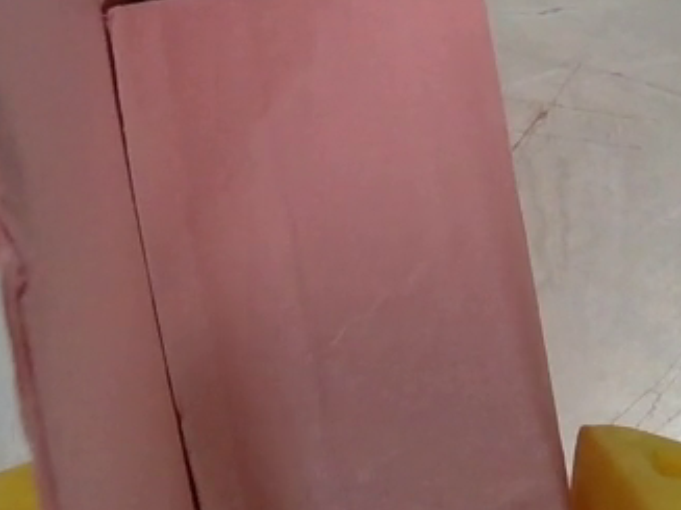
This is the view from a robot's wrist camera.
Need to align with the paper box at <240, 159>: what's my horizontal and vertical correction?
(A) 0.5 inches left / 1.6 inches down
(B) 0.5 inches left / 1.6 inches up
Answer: B
